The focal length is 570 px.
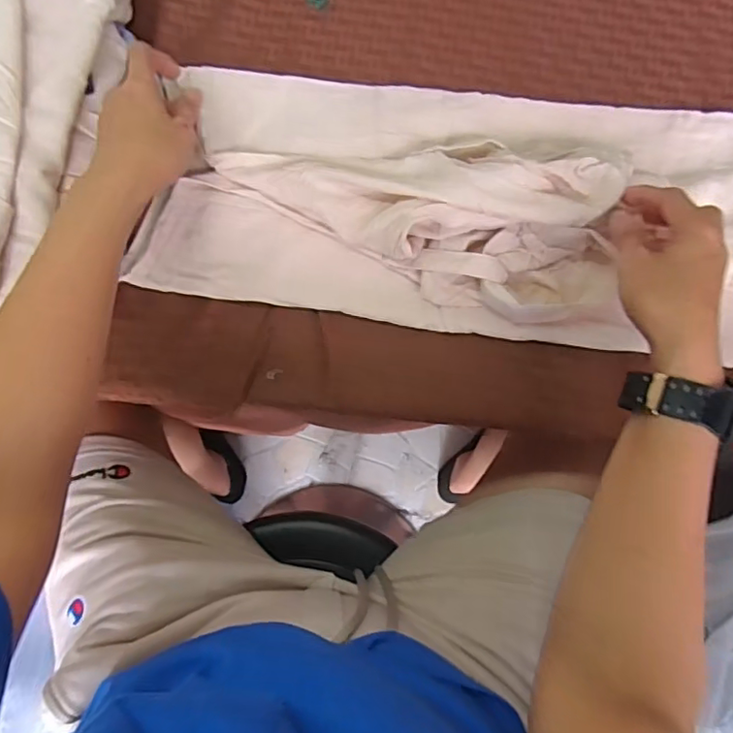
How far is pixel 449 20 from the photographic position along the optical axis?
20.94 inches

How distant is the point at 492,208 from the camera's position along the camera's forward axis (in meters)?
0.44

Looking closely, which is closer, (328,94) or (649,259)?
(649,259)

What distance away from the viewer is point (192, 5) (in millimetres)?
533

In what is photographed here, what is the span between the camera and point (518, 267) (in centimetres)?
46.8

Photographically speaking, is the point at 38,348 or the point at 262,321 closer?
the point at 38,348

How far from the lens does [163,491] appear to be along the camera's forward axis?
0.57 meters

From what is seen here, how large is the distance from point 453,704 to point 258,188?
406 millimetres

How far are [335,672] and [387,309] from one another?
267mm

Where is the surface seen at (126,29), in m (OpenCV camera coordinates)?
(-0.215, -0.301, 0.512)

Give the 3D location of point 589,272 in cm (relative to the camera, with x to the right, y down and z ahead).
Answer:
(18.2, -7.6, 46.7)

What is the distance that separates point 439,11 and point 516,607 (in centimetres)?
54.3

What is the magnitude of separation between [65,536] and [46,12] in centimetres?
43.9

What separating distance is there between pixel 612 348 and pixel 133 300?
1.296 feet

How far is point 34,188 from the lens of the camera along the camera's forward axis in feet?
1.40

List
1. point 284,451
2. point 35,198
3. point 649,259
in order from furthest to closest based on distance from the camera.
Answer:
1. point 284,451
2. point 35,198
3. point 649,259

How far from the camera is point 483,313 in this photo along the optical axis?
47.0 centimetres

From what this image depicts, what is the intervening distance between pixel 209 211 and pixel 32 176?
13.1cm

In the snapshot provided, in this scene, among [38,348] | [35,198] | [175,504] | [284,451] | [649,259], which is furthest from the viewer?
[284,451]

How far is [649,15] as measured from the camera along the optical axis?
527mm

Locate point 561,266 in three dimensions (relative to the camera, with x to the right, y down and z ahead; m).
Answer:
(0.162, -0.083, 0.475)

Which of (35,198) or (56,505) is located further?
(35,198)

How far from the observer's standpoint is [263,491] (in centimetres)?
107.0
